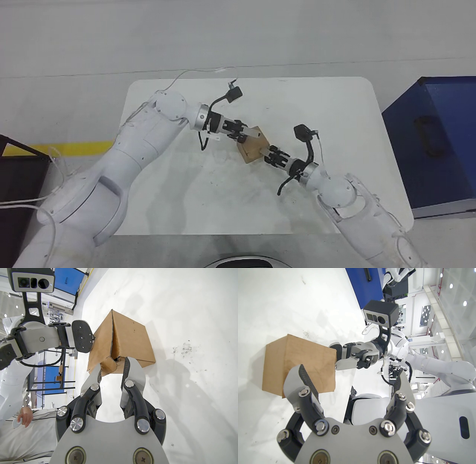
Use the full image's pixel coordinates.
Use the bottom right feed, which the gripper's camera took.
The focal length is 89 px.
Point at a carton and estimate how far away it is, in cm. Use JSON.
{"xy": [299, 359], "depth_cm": 12.0}
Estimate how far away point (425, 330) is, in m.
6.295
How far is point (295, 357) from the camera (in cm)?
11.6
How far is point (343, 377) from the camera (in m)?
0.358
